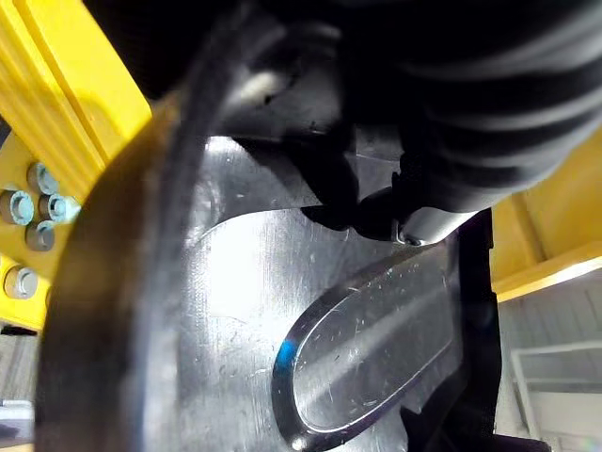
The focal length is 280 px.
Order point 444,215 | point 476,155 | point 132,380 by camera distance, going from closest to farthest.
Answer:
point 132,380, point 476,155, point 444,215

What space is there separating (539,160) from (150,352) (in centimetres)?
8.7

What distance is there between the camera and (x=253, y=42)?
0.077m

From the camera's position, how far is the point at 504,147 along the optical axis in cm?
6.3

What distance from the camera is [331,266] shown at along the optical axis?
112mm

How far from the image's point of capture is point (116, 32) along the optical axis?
0.065 m

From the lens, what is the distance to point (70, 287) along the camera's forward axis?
0.051 meters

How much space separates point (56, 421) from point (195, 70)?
6.7 cm

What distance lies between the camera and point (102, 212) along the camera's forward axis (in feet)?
0.177

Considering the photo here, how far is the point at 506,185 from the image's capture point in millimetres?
73

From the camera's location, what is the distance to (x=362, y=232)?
0.355 ft

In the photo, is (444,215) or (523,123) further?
(444,215)

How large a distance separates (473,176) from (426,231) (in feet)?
0.098

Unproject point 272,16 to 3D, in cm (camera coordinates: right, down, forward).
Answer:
(-0.9, -5.7, 7.4)

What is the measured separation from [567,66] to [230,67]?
71 mm

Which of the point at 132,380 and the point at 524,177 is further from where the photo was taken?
the point at 524,177

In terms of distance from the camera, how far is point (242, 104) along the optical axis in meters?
0.094

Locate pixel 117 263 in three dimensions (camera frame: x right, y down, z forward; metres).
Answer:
(-0.032, 0.005, 0.048)

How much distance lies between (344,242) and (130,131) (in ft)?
0.320

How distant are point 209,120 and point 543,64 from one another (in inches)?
2.57

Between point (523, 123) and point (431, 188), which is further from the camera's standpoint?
point (431, 188)

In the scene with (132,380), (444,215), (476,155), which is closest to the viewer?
(132,380)

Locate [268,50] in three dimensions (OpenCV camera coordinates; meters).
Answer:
(-0.011, -0.054, 0.083)
